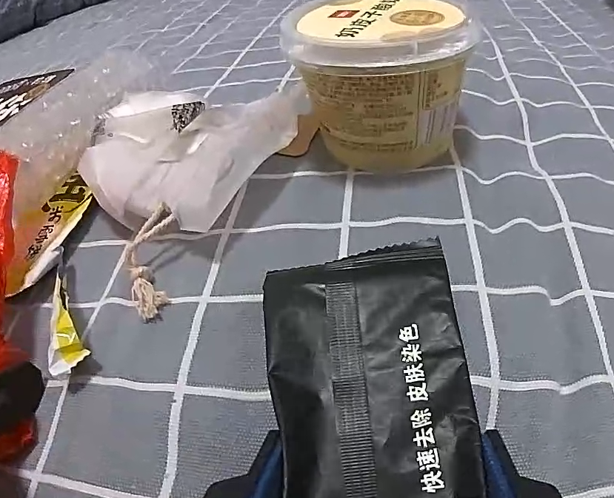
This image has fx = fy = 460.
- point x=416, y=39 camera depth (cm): 16.0
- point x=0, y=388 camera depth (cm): 11.7
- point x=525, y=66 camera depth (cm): 28.4
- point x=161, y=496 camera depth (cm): 10.8
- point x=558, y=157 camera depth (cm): 20.3
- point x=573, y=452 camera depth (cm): 10.3
